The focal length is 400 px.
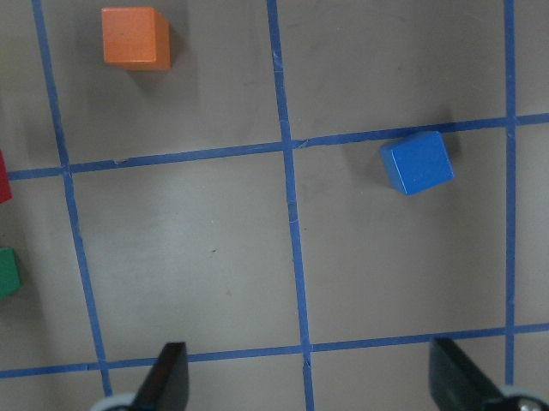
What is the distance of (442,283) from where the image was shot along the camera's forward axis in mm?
453

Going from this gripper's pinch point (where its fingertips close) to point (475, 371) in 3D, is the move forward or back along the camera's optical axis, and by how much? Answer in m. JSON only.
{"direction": "back", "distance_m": 0.041}

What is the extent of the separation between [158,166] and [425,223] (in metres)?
0.301

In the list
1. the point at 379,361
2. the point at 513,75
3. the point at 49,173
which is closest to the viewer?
the point at 513,75

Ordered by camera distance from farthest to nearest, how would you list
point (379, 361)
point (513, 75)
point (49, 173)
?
point (379, 361), point (49, 173), point (513, 75)

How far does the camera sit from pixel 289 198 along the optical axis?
0.440 meters

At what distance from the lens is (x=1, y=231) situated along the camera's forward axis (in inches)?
17.83

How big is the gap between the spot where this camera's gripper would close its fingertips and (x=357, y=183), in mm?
297

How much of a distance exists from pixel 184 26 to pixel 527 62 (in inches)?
13.97

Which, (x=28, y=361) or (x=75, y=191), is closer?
(x=75, y=191)

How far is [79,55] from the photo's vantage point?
41.8cm

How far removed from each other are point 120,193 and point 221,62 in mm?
181

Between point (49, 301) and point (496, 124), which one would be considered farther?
point (49, 301)

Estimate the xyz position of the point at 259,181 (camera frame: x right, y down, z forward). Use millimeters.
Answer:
(-18, -26, 437)

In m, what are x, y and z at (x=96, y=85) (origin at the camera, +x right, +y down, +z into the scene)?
(-0.191, -0.128, 0.423)

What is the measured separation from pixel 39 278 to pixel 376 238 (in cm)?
38.9

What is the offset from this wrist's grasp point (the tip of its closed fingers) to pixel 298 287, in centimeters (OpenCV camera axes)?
(1.3, 3.6, 29.7)

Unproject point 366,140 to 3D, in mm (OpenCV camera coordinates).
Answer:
(97, -69, 427)

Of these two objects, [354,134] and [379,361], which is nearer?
[354,134]

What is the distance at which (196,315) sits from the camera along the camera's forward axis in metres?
0.466

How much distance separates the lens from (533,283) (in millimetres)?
450

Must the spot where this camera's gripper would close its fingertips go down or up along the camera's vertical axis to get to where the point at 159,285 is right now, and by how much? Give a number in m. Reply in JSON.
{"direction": "down", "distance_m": 0.035}

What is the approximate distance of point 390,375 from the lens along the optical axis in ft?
1.554

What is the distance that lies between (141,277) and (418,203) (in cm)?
32.2

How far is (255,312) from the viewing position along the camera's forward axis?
46.4 centimetres

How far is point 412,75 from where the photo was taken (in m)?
0.414

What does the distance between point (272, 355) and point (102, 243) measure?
236 millimetres
